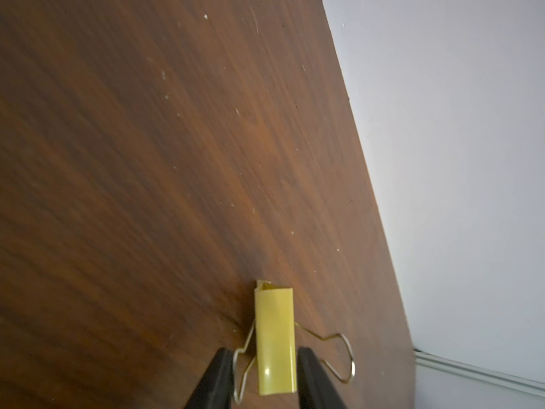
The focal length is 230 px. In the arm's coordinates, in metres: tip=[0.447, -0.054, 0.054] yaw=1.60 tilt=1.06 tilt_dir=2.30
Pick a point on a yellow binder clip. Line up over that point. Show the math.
Yellow binder clip: at (274, 326)
Going straight down, the gripper lands at: (209, 334)
Offset right in the picture ≈ 0.020 m
Offset up in the picture ≈ 0.002 m
Picture right, in the arm's axes = (cos(yaw), sin(yaw)) = (cos(1.60), sin(1.60)) = (-0.029, 1.000)
Picture up, in the arm's axes = (-sin(yaw), cos(yaw)) = (-1.000, -0.029)
Move = offset right · picture right + offset up · picture up = 0.020 · (-0.029, 1.000) + 0.002 · (-1.000, -0.029) = (-0.003, 0.020) m
New position = tip + move = (0.447, -0.054) + (-0.003, 0.020) = (0.444, -0.034) m
Length of the move = √((-0.003)² + 0.020²) = 0.02022 m
Lined up before the move (within 0.02 m)? 0.02022 ≥ 0.02, so no
